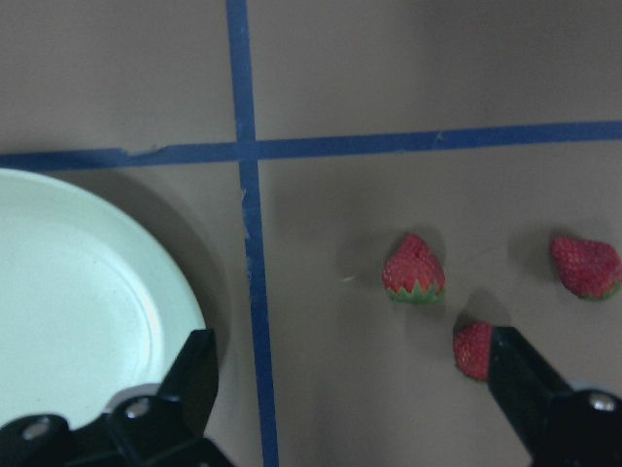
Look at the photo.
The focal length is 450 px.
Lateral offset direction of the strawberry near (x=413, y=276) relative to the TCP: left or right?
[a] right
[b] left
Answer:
[a]
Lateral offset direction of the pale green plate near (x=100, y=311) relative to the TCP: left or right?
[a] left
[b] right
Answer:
[a]
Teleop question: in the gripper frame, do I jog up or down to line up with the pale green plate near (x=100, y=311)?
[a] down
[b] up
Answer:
[a]
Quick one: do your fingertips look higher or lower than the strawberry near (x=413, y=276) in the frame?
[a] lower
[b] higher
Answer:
[a]
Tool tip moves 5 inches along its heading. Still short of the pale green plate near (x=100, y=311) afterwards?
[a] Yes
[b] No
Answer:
[b]
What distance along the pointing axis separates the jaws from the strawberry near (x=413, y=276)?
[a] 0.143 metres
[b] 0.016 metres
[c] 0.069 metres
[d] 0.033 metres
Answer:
[c]
